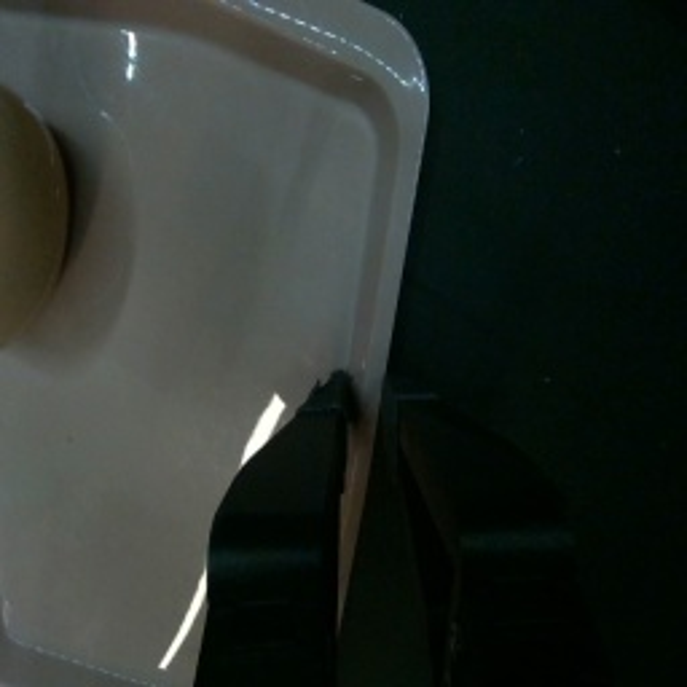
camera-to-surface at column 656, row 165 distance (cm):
13.1
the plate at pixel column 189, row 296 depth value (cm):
13.4
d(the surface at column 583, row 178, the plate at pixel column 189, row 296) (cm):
12.8
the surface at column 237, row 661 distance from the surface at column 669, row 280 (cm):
15.2
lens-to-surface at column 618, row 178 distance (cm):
13.2
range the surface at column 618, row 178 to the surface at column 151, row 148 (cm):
14.5
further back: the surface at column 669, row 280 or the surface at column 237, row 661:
surface at column 669, row 280
